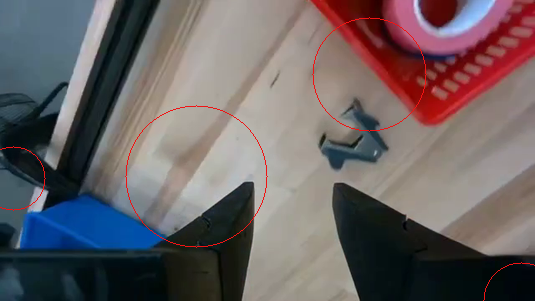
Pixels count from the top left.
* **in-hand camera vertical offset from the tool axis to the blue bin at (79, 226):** Down 0.104 m
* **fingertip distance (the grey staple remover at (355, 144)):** 0.135 m
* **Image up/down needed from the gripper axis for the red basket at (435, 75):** Up
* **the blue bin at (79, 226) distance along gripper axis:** 0.130 m
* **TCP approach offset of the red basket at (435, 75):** 0.071 m
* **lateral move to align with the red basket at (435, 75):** Right 0.089 m
